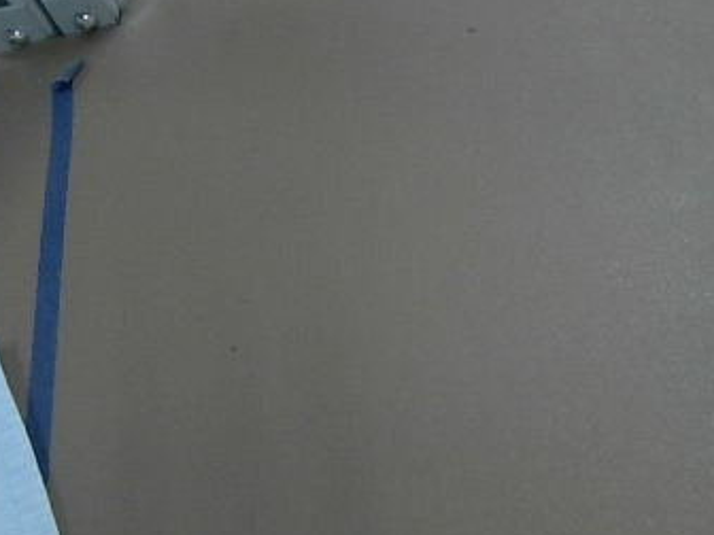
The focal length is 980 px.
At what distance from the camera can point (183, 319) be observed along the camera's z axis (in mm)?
383

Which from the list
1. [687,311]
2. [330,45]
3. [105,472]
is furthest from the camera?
[330,45]

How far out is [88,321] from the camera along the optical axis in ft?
1.291

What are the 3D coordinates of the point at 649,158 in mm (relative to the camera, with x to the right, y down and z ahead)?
(112, -42, 371)

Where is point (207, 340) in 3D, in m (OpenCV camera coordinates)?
(-0.055, 0.028, 0.374)

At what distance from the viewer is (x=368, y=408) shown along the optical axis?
340 millimetres

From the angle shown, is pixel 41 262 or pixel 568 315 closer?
pixel 568 315

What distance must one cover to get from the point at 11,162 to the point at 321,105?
0.455ft

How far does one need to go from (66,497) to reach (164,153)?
6.07 inches

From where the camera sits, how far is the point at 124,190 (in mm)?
429

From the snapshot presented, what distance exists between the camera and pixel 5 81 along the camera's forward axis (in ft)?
1.589

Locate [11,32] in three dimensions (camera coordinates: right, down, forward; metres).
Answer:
(-0.154, -0.105, 0.479)

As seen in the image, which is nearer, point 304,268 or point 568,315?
point 568,315

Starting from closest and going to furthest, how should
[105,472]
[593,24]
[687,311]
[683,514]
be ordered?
[683,514] < [687,311] < [105,472] < [593,24]

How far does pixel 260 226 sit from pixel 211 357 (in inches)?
2.35

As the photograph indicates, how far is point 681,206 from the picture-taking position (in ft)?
1.163

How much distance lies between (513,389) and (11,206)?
23.4 cm

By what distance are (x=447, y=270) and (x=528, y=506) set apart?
9.8 centimetres

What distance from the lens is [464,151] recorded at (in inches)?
15.58

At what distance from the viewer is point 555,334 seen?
0.338 metres

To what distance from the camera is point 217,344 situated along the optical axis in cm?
37.2

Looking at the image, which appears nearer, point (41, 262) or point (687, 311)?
point (687, 311)

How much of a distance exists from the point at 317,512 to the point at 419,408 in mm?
49
